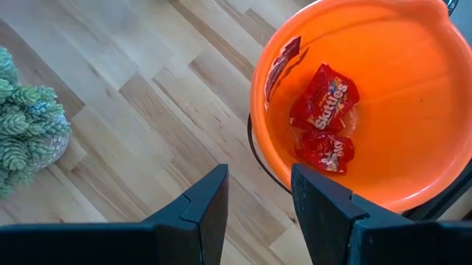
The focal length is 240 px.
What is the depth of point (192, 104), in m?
0.316
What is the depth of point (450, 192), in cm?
28.5
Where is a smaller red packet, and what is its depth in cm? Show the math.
Pixel: (327, 148)
Opposite edges: (300, 144), (351, 158)
Apparent span = √((351 − 300)² + (158 − 144)²) = 53 px
Actual span ≈ 5.9 cm
Distance from the camera = focal length × actual span ÷ apparent span = 240 × 5.9 ÷ 53 = 26.7 cm
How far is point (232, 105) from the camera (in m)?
0.313
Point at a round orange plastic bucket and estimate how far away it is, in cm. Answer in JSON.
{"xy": [391, 43], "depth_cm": 20.4}
